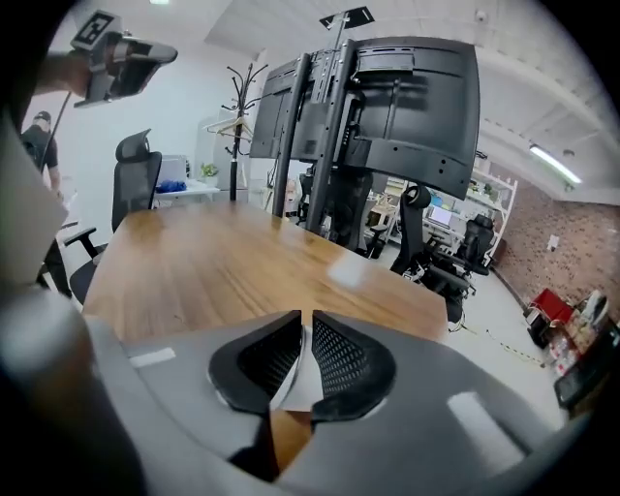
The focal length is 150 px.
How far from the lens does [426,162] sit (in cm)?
31.3

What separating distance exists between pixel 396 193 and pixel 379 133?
219.0cm

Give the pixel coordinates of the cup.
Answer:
(294, 380)

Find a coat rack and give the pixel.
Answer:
(240, 106)

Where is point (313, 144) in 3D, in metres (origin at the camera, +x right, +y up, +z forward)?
(0.014, 0.393, 0.510)

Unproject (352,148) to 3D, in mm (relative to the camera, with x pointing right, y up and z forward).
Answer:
(148, 334, 445)

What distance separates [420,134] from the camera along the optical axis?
1.007 ft

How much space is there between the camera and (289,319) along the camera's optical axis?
0.299 ft

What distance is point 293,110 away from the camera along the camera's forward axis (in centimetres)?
44.5

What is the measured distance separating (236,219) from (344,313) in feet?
1.505

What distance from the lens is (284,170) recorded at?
532 mm

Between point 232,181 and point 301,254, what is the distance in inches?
35.26

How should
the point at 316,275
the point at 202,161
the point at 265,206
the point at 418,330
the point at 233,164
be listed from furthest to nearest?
the point at 265,206 → the point at 202,161 → the point at 233,164 → the point at 316,275 → the point at 418,330

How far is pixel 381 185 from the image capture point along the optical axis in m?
2.110

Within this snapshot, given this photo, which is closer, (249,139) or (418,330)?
(418,330)

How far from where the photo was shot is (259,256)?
30.1 cm

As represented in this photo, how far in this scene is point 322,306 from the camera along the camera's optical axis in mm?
208

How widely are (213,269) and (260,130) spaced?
901mm

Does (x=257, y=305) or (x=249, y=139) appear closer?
(x=257, y=305)

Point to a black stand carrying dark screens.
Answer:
[387, 97]
